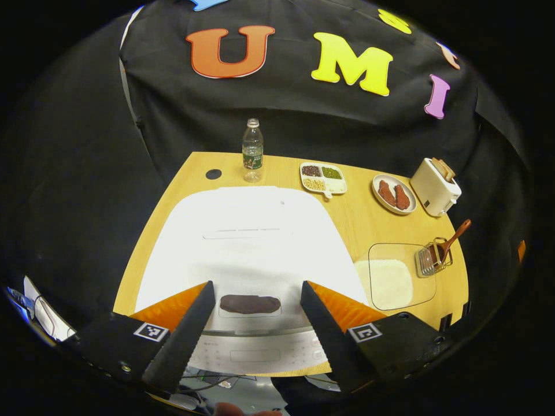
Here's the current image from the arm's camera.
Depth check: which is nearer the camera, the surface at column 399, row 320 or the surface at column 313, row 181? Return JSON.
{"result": "surface at column 399, row 320"}

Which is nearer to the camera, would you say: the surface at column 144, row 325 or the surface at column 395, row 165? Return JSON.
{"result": "surface at column 144, row 325"}

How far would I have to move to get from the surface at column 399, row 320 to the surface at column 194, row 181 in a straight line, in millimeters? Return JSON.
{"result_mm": 604}

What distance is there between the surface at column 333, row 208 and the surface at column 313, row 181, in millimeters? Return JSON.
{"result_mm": 124}

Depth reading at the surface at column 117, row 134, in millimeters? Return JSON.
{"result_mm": 467}

